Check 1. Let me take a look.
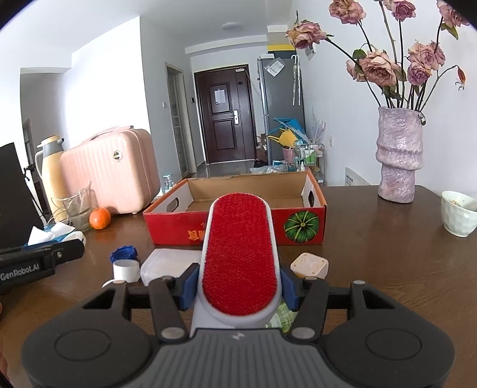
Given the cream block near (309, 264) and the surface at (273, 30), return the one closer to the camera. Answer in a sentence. The cream block near (309, 264) is nearer.
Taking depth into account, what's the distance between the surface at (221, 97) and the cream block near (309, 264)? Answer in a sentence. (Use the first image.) The distance is about 4.67 meters.
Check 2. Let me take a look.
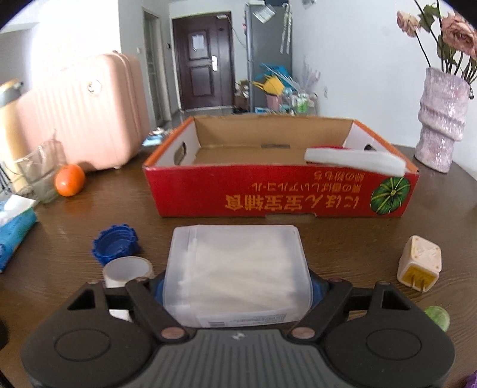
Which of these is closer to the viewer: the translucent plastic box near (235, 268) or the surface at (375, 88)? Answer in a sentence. The closer one is the translucent plastic box near (235, 268).
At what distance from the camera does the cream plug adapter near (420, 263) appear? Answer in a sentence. The depth is 0.14 meters.
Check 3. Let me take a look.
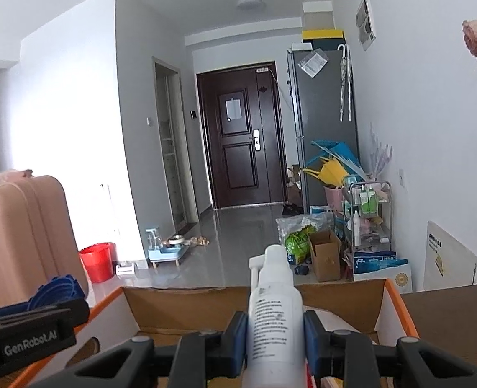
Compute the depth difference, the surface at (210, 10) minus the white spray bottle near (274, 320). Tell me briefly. Around 3.20 meters deeper.
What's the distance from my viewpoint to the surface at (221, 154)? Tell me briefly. Maybe 4.60 meters.
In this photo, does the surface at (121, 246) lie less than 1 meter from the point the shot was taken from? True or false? False
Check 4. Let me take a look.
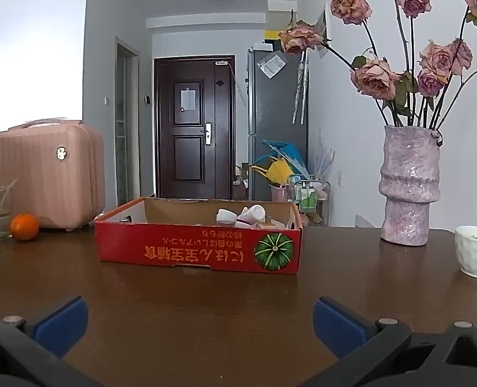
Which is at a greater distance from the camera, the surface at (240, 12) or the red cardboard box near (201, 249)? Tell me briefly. Probably the surface at (240, 12).
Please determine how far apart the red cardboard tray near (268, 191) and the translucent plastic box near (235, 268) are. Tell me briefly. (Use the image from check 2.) approx 0.13 meters
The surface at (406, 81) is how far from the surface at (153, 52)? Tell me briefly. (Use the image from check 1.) approx 3.22 meters
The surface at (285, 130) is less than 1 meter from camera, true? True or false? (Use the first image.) False
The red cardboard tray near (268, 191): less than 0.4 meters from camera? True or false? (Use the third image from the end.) True
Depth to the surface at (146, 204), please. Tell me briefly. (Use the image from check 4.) Looks like 0.73 meters.
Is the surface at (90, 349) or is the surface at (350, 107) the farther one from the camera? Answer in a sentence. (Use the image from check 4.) The surface at (350, 107) is deeper.
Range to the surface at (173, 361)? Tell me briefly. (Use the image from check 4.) Roughly 0.28 meters from the viewpoint.
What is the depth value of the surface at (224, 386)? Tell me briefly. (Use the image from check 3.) Maybe 0.26 meters.
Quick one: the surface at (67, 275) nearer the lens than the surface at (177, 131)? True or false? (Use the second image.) True
